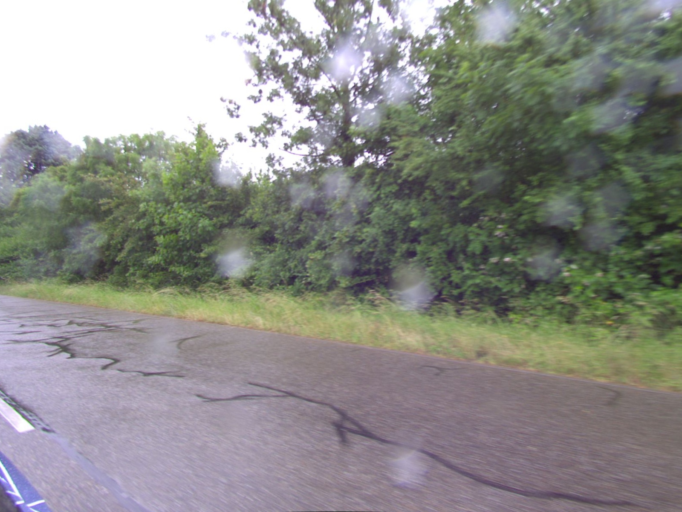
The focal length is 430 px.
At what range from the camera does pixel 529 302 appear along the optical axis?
8104 mm

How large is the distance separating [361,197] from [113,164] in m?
14.7

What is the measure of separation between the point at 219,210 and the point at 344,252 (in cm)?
738

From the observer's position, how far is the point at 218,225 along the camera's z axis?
50.4 ft

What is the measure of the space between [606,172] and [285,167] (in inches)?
363

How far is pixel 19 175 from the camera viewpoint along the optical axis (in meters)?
33.8

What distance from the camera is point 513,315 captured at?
8570mm

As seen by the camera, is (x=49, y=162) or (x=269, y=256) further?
(x=49, y=162)

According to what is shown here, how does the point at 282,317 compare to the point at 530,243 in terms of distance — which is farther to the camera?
the point at 282,317

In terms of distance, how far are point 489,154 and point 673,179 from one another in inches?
114

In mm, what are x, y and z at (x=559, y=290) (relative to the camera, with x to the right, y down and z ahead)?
(4124, 638, 8039)

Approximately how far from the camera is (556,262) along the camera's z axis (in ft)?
26.2

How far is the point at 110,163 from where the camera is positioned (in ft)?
63.9

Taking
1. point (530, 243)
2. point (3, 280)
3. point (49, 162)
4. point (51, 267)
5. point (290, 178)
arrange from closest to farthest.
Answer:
point (530, 243), point (290, 178), point (51, 267), point (3, 280), point (49, 162)

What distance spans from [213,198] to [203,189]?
812mm

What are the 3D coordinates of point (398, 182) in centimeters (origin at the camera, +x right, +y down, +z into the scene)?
(149, -185, 1105)

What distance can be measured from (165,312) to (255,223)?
4.69m

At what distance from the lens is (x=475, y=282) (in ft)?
28.0

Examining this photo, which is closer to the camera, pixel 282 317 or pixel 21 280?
pixel 282 317

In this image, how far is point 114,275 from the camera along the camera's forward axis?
19769mm

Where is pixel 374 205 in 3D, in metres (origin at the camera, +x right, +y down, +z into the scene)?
(0.85, -1.27, 10.92)

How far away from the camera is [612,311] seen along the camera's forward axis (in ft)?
22.5

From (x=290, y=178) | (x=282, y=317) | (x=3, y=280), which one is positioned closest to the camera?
(x=282, y=317)
